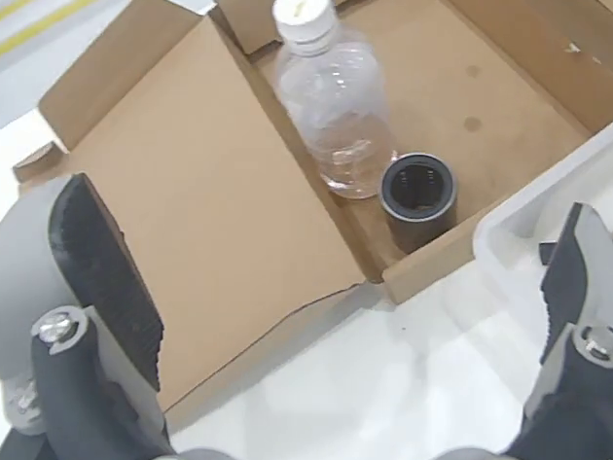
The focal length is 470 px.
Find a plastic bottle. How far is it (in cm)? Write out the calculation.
Pixel: (328, 74)
Endpoints: (289, 115), (380, 64)
Size in pixels = √((380 − 289)² + (115 − 64)²) = 104 px
True size ≈ 6.4 cm
Distance from the camera = focal length × true size / size in pixels = 470 × 6.4 / 104 = 28.9 cm
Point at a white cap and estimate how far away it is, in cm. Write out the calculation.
Pixel: (302, 10)
Endpoints: (274, 21), (333, 4)
Size in pixels = √((333 − 274)² + (21 − 4)²) = 61 px
True size ≈ 3.1 cm
Distance from the camera = focal length × true size / size in pixels = 470 × 3.1 / 61 = 23.9 cm
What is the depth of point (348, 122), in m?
0.293
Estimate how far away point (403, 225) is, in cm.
29.8
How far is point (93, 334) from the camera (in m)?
0.086
